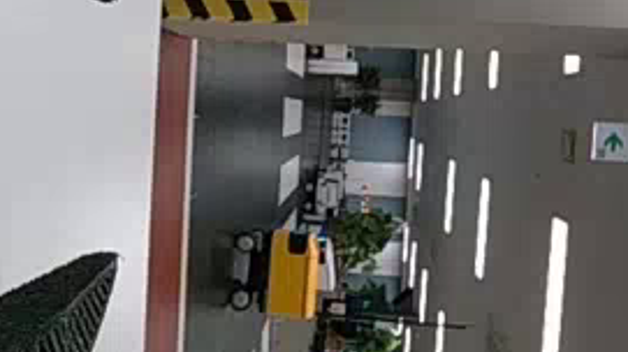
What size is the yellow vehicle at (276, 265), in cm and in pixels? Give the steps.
Real span ≈ 73.2 cm
Endpoints: (272, 314), (280, 229)
Apparent span = √((280 − 272)² + (314 − 229)²) = 85 px
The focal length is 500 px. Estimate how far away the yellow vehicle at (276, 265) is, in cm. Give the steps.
Depth = focal length × real span ÷ apparent span = 500 × 73.2 ÷ 85 = 430.6 cm
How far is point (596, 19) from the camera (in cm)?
201.1
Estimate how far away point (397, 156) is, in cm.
1126.8
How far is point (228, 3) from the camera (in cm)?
216.8
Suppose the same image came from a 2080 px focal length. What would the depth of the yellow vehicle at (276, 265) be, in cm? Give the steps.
Depth = focal length × real span ÷ apparent span = 2080 × 73.2 ÷ 85 = 1791.2 cm
